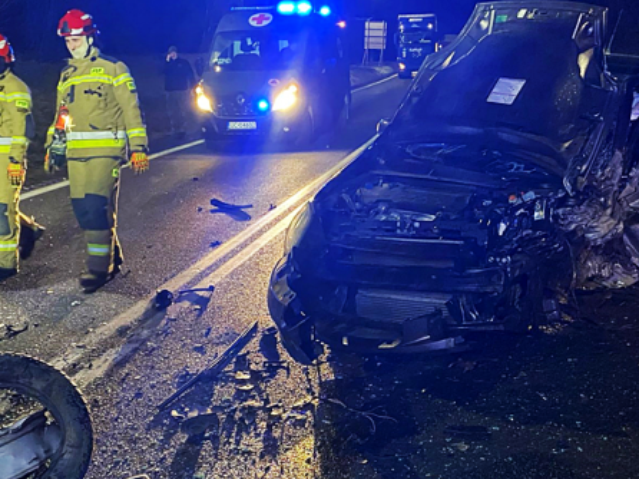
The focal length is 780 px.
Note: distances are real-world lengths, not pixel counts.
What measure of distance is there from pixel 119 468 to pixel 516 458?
194 centimetres

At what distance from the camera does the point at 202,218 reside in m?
8.68

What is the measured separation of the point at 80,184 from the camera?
653 cm

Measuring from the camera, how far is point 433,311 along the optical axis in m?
4.52

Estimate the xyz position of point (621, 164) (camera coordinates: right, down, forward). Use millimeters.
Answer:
(2294, -569, 5917)

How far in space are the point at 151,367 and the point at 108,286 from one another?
5.90 feet

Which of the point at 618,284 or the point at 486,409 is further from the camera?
the point at 618,284

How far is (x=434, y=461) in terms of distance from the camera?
377 cm

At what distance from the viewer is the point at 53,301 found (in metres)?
6.10

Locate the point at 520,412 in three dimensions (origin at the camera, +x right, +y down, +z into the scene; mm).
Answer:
(1113, 954, 4213)

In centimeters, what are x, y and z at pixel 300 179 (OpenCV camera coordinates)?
(-26, -80, 1079)

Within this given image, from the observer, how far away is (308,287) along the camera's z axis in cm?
481

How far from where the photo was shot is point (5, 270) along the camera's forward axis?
6694mm

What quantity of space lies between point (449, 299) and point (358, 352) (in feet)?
2.06

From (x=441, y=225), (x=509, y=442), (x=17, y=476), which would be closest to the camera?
(x=17, y=476)

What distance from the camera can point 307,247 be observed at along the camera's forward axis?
504 centimetres

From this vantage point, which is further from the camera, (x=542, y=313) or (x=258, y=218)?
(x=258, y=218)

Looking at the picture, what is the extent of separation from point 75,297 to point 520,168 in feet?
11.7

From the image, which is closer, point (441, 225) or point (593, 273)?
point (441, 225)

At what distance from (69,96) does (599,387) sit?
4681 mm

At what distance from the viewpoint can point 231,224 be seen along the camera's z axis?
8.40 meters

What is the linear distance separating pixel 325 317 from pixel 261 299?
1436 millimetres

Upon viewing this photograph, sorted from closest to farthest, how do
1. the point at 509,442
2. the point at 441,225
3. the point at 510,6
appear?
the point at 509,442, the point at 441,225, the point at 510,6
